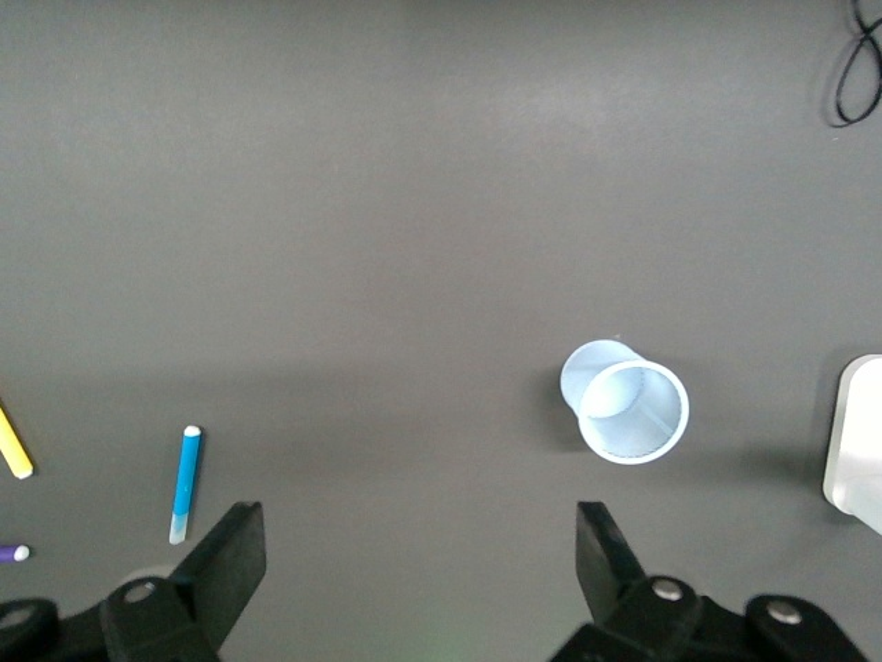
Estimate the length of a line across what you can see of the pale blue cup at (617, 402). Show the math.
Physical span ~ 12.0 cm
Opposite edges: (563, 372), (679, 438)
Apparent span = sqrt((679 - 563)**2 + (438 - 372)**2) = 133 px
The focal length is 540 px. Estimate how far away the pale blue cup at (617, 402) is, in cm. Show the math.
Depth = focal length * physical span / apparent span = 540 * 12.0 / 133 = 48.7 cm
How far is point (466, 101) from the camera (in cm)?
47.2
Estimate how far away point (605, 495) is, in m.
0.56
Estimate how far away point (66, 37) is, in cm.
46.1
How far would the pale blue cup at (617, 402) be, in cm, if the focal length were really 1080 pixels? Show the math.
Depth = focal length * physical span / apparent span = 1080 * 12.0 / 133 = 97.4 cm
